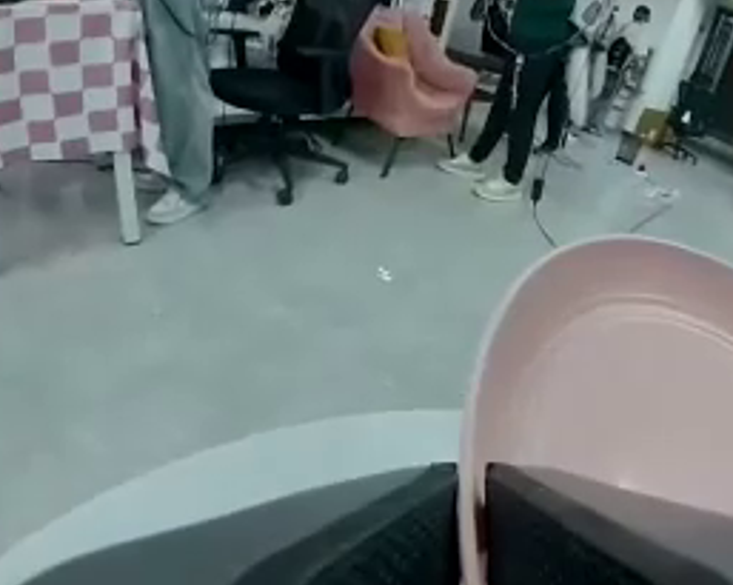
Camera distance of the surface at (637, 118)? No need to be exact.
Around 4.4 m

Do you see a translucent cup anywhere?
Nope

How far back from the lens is the surface at (132, 115)? No need to be exact.
Around 1.2 m

Tell me which of the surface at (648, 215) and the pink plate at (688, 403) is more distant from the lens. It may not be in the frame, in which case answer "missing".
The surface at (648, 215)

